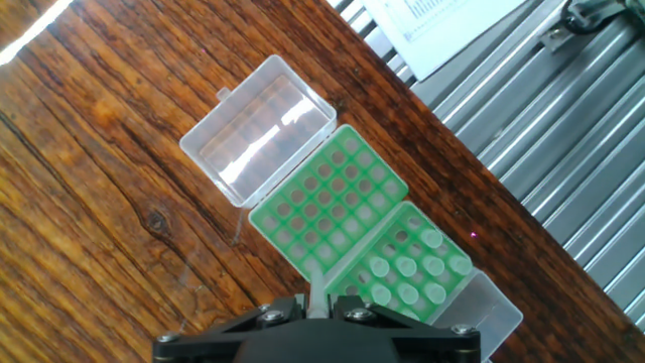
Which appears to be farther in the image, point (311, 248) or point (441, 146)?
point (441, 146)

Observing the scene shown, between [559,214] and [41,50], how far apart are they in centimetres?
63.4

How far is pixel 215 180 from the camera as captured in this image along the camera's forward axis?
0.417 m

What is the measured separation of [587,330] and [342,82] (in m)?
0.432

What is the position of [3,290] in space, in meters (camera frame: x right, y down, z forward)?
(-0.356, 0.126, 0.505)

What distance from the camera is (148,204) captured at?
0.518m

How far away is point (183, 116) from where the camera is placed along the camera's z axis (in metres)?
0.519

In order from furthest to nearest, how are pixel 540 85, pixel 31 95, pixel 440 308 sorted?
pixel 540 85 > pixel 31 95 > pixel 440 308

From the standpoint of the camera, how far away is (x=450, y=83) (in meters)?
0.550

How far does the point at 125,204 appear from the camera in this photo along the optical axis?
0.516 metres

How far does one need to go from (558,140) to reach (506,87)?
0.308ft

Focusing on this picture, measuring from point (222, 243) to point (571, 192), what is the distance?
43.1cm

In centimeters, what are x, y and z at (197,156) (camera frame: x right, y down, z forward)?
(-11.9, -1.9, 42.4)

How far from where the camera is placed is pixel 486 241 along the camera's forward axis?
0.557 metres

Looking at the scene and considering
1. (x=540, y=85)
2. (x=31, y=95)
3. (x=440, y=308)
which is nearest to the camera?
(x=440, y=308)

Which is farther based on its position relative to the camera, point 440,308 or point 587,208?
point 587,208

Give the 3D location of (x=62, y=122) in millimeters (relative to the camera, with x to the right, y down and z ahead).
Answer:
(-290, -61, 507)

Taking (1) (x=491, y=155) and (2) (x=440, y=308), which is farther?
(1) (x=491, y=155)

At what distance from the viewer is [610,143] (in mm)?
573

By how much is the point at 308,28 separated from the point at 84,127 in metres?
0.276

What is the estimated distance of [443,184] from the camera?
55.0 cm

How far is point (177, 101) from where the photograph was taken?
518mm

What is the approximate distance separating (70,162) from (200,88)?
0.165 meters
